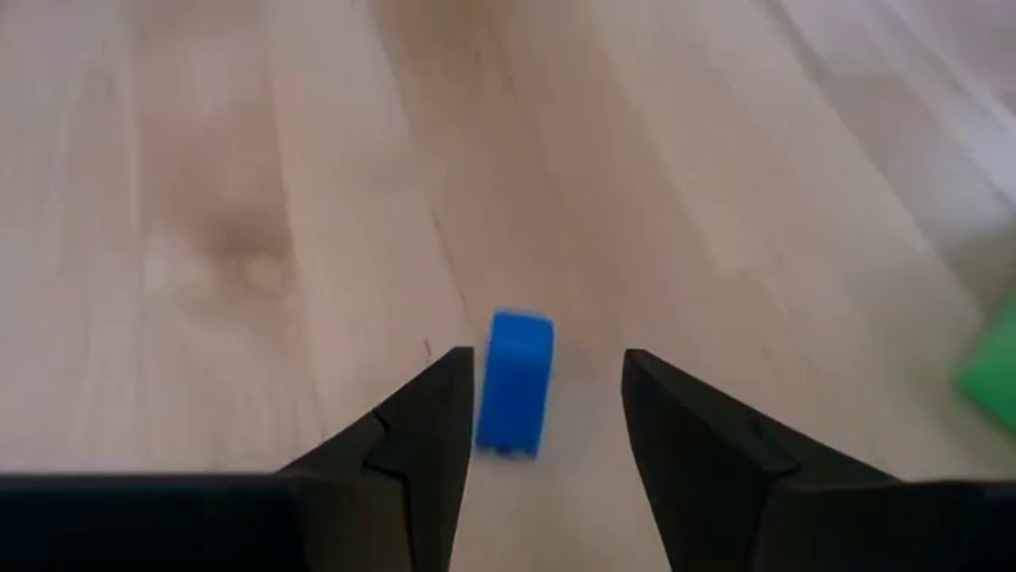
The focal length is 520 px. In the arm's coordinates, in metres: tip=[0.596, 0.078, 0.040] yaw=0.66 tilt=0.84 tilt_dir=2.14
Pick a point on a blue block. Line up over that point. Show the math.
Blue block: at (519, 350)
Going straight down, the gripper lands at: (536, 409)
Error right in the picture: about -0.005 m
Error up in the picture: about 0.014 m
Picture right, in the arm's axes = (cos(yaw), sin(yaw)) = (cos(0.66), sin(0.66)) = (0.790, 0.613)
Picture up, in the arm's axes = (-sin(yaw), cos(yaw)) = (-0.613, 0.790)
Move = error right * picture right + error up * picture up = -0.005 * (0.790, 0.613) + 0.014 * (-0.613, 0.790) = (-0.013, 0.008) m
Target = tip + move = (0.596, 0.078) + (-0.013, 0.008) = (0.583, 0.086) m
Length of the move = sqrt((-0.013)^2 + 0.008^2) = 0.015 m
Already lined up (within 0.02 m)? 0.015 < 0.02, so yes
